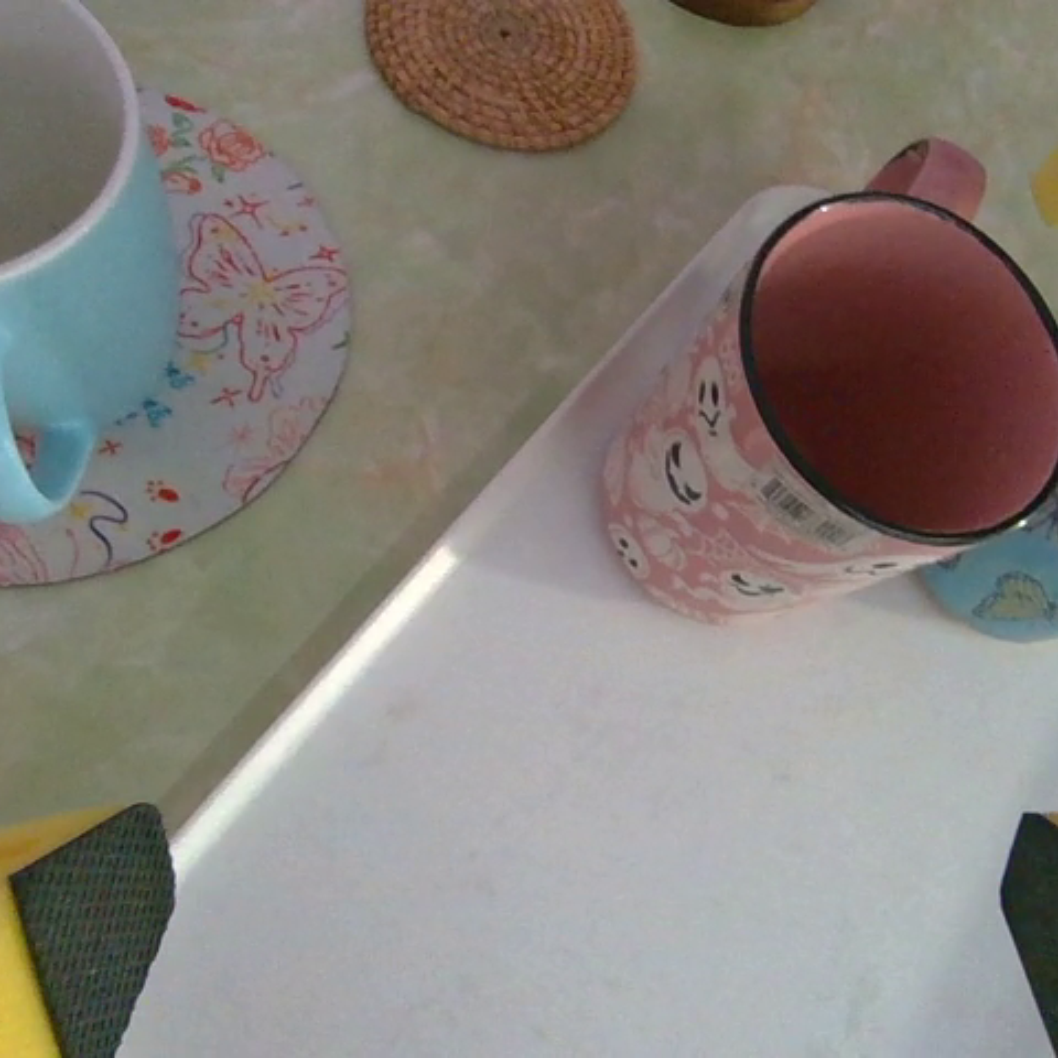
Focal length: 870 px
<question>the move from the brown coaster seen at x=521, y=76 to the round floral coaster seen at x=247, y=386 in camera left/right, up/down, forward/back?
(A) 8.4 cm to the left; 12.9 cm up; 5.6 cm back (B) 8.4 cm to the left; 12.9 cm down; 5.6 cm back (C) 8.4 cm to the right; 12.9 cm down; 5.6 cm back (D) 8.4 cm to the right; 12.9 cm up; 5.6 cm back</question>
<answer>B</answer>
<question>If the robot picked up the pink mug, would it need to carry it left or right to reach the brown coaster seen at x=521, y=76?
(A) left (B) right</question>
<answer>A</answer>
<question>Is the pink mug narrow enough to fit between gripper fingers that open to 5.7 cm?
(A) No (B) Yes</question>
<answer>A</answer>
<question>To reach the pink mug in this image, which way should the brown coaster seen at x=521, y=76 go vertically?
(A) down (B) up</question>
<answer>A</answer>
